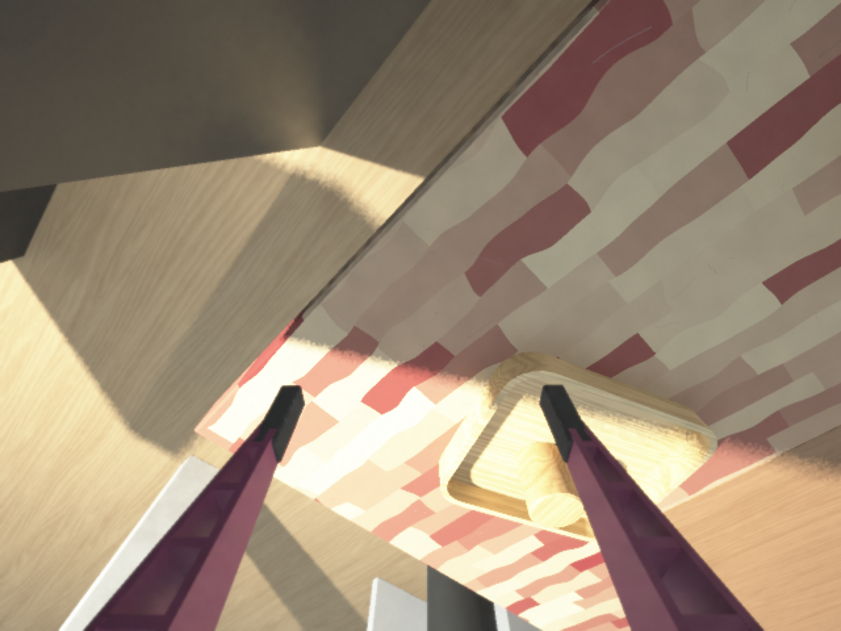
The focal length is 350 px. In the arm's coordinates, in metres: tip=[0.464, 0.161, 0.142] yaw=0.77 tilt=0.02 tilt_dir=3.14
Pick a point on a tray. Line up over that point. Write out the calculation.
Tray: at (524, 425)
Where the gripper would land: (423, 302)
Offset right in the picture: about 0.061 m
Offset up in the picture: about -0.080 m
Picture right, in the arm's axes = (cos(yaw), sin(yaw)) = (cos(0.77), sin(0.77)) = (0.718, 0.696)
Picture up, in the arm's axes = (-sin(yaw), cos(yaw)) = (-0.696, 0.718)
Move = offset right * picture right + offset up * picture up = 0.061 * (0.718, 0.696) + (-0.080) * (-0.696, 0.718) = (0.099, -0.015) m
New position = tip + move = (0.464, 0.161) + (0.099, -0.015) = (0.563, 0.146) m
Distance to move = sqrt(0.099^2 + (-0.015)^2) = 0.100 m
Already lined up (within 0.02 m)? 0.100 >= 0.02, so no
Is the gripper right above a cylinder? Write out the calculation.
Cylinder: at (548, 485)
Where the gripper would land: (423, 302)
Offset right in the picture: about 0.068 m
Offset up in the picture: about -0.094 m
Picture right, in the arm's axes = (cos(yaw), sin(yaw)) = (cos(0.77), sin(0.77)) = (0.718, 0.696)
Picture up, in the arm's axes = (-sin(yaw), cos(yaw)) = (-0.696, 0.718)
Move = offset right * picture right + offset up * picture up = 0.068 * (0.718, 0.696) + (-0.094) * (-0.696, 0.718) = (0.114, -0.020) m
New position = tip + move = (0.464, 0.161) + (0.114, -0.020) = (0.578, 0.141) m
Distance to move = sqrt(0.114^2 + (-0.020)^2) = 0.116 m
Lined up (within 0.02 m)? 0.116 >= 0.02, so no
